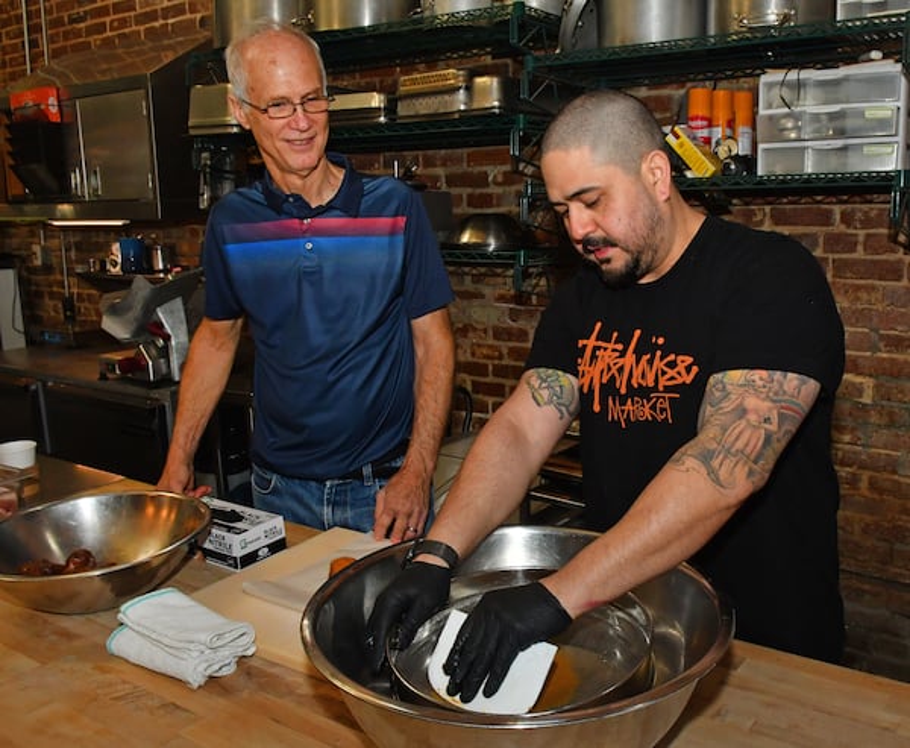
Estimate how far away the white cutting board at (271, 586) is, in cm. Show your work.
Opposite edges: (340, 528), (290, 668)
True span ≈ 23.9 cm
Apparent span = √((340 - 290)² + (668 - 528)²) = 149 px
Focal length ≈ 920 px
Distance from the camera = focal length × true span / apparent span = 920 × 23.9 / 149 = 147.6 cm
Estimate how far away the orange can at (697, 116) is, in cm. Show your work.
Opposite edges: (702, 87), (702, 143)
True span ≈ 16.1 cm
Apparent span = 143 - 87 = 56 px
Distance from the camera = focal length × true span / apparent span = 920 × 16.1 / 56 = 264.5 cm
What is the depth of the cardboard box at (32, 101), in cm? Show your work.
Opposite edges: (9, 104), (60, 104)
True span ≈ 23.4 cm
Apparent span = 60 - 9 = 51 px
Distance from the camera = focal length × true span / apparent span = 920 × 23.4 / 51 = 422.1 cm
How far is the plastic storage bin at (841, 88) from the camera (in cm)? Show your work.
Opposite edges: (758, 90), (906, 80)
True span ≈ 38.2 cm
Apparent span = √((906 - 758)² + (90 - 80)²) = 148 px
Distance from the camera = focal length × true span / apparent span = 920 × 38.2 / 148 = 237.5 cm
